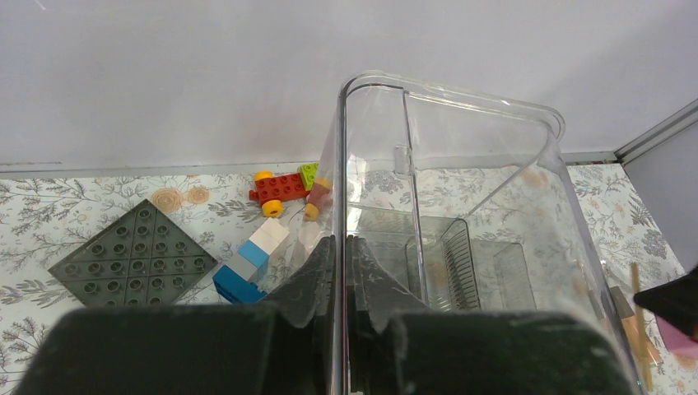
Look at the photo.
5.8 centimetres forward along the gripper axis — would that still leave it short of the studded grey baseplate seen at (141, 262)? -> Yes.
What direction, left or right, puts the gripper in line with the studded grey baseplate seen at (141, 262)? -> Left.
